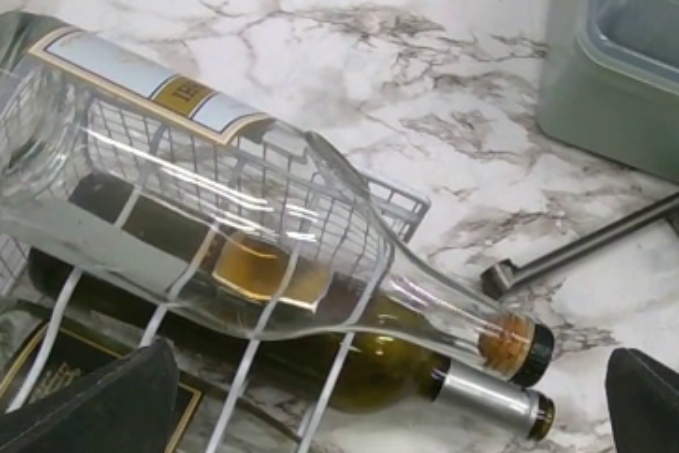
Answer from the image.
[request] If a right-to-left scan line sweeps across the photo, does it pass the gripper before or after the bottle located at 40,105?
[reply] Before
[request] Which side should I shove the bottle located at 40,105 from, left or right, so it slides out of the frame across the more distant side edge?
[reply] Left
